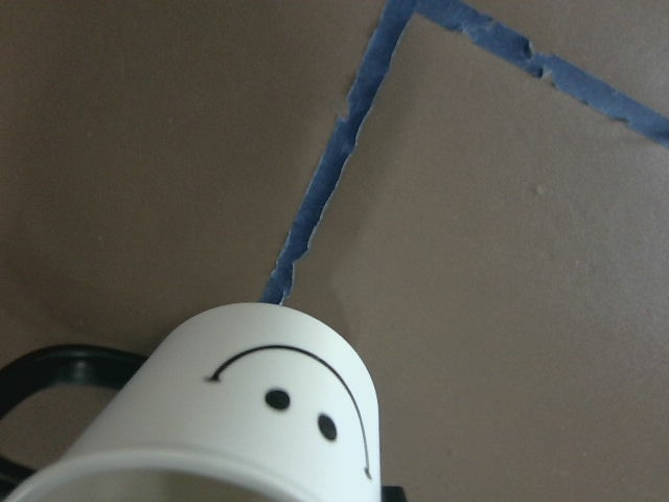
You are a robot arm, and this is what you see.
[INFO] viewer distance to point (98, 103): 6.2 inches
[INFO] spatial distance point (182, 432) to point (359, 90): 4.8 inches
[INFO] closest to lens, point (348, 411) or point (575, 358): Point (348, 411)
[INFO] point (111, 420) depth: 4.1 inches
